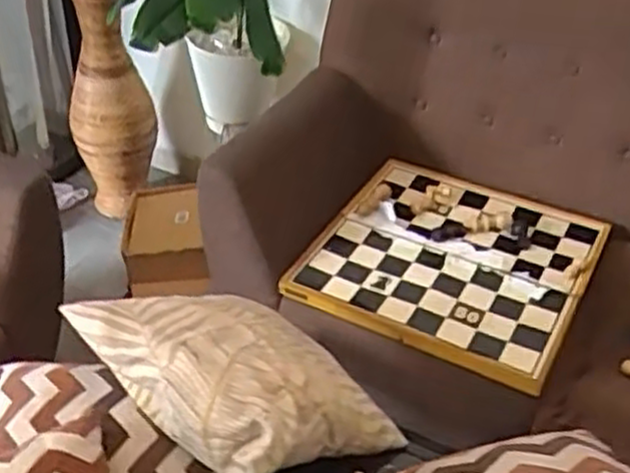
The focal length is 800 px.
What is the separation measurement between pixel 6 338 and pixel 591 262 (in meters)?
1.078

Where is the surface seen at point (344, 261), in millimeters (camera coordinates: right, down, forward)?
(56, 48, 1562)

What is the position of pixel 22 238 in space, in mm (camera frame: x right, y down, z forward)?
(-523, 3, 1418)

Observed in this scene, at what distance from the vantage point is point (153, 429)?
0.988 m

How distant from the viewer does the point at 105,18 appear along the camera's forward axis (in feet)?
6.998

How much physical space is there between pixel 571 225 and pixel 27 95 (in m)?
1.914

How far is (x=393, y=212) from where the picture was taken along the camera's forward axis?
1691 millimetres

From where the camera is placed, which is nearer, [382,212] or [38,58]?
[382,212]

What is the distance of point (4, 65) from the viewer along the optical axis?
268.1 cm

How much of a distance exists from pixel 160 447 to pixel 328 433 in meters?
0.204

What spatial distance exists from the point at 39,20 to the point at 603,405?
2075 millimetres

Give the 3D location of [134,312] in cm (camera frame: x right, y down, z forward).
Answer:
(-23.5, 9.9, 103.8)

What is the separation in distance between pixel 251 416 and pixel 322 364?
0.184 meters

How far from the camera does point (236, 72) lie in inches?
80.21

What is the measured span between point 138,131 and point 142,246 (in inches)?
21.74

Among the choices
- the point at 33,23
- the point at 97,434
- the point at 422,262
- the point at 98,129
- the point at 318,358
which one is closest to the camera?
the point at 97,434

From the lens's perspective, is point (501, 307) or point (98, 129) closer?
point (501, 307)

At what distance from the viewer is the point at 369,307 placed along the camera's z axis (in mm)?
1468

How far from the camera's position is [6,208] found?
1418mm

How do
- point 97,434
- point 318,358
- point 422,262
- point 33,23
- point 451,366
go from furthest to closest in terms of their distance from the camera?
1. point 33,23
2. point 422,262
3. point 451,366
4. point 318,358
5. point 97,434

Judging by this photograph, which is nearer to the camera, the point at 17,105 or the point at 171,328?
the point at 171,328

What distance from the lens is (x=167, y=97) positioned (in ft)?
8.054

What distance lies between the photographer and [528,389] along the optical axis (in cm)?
132.7
